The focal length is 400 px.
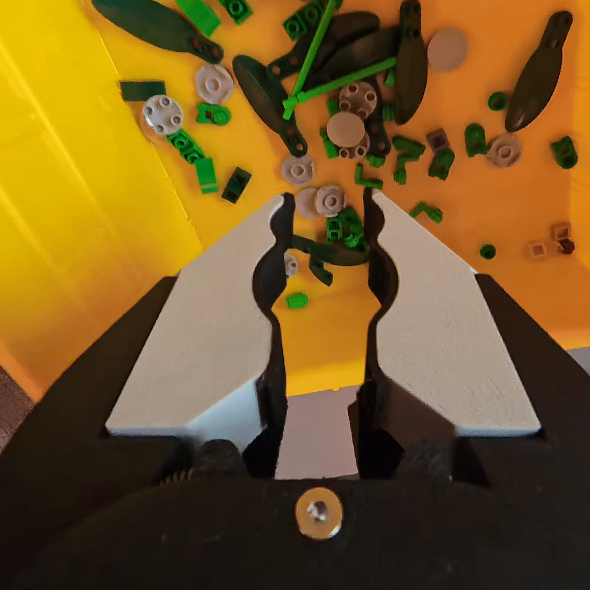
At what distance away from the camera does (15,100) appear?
121 millimetres

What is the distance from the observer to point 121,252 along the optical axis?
15.8 cm

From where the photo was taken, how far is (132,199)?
16.6 centimetres

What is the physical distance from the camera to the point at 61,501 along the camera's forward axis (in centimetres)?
6.4

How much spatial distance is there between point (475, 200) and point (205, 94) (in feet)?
0.433

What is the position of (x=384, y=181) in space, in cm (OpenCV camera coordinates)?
(4.3, -5.6, 18.1)

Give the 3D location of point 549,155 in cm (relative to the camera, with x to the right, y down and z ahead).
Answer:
(11.6, -6.5, 16.4)

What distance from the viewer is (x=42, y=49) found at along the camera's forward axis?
13.0cm

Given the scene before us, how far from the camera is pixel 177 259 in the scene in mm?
192

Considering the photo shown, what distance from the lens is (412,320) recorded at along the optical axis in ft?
0.270

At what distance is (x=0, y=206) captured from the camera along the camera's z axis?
4.60 inches

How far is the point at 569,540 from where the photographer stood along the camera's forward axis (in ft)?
0.175

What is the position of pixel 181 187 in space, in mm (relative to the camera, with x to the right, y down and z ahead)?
(-52, -54, 191)

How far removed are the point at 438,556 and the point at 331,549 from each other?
0.48 inches
